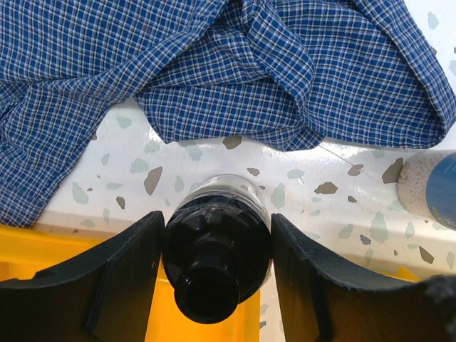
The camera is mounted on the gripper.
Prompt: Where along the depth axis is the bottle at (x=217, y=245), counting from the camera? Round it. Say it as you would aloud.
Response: Eleven centimetres

